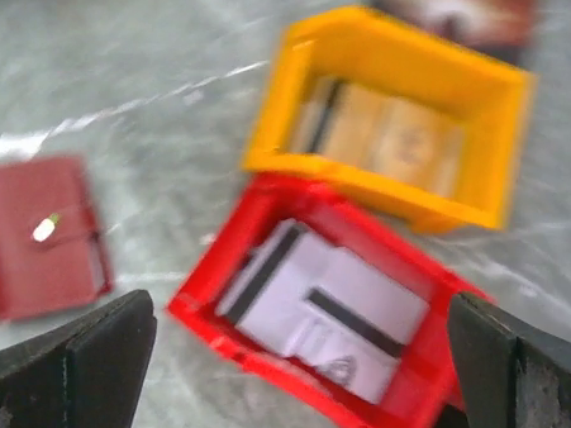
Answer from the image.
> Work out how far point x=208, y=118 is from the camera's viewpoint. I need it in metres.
I'd estimate 0.398 m.
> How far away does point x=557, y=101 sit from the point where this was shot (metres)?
0.439 m from the camera.
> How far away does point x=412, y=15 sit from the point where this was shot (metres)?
The depth is 0.427 m.
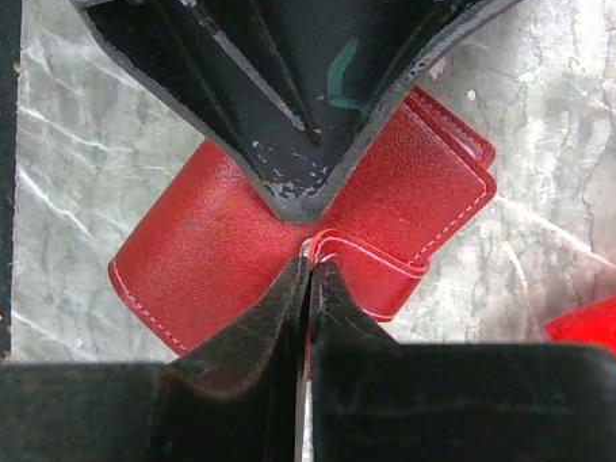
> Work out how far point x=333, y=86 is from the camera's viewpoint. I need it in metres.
I'd estimate 0.104 m.
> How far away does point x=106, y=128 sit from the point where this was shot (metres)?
0.177 m from the camera.
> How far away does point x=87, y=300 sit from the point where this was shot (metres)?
The depth is 0.194 m.
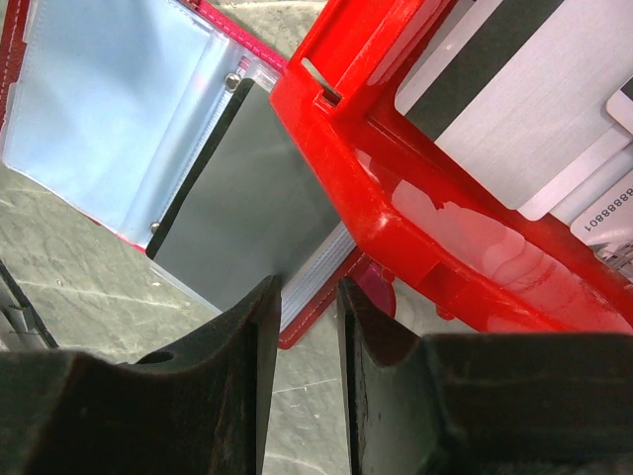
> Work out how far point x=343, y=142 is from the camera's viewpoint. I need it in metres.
I'd estimate 0.084 m.
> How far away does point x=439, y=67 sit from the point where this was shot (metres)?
0.116 m from the camera.
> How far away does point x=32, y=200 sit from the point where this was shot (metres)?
The depth is 0.179 m.
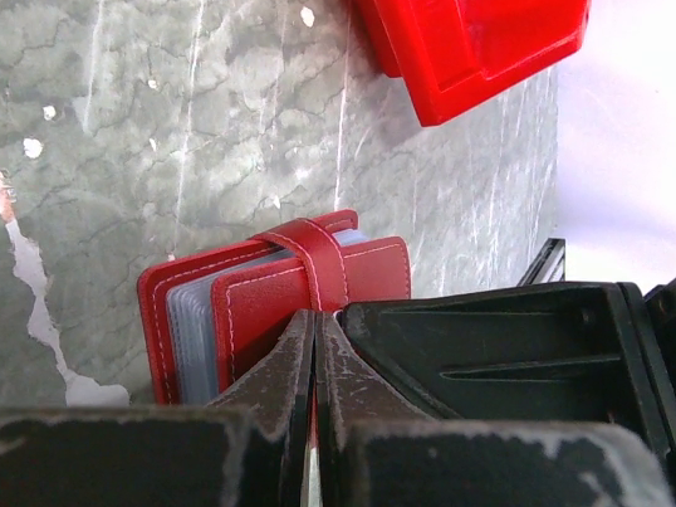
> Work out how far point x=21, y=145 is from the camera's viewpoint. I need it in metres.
I'd estimate 0.100 m.
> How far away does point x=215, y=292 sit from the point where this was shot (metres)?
0.124 m from the camera.
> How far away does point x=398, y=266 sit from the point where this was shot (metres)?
The depth is 0.192 m.
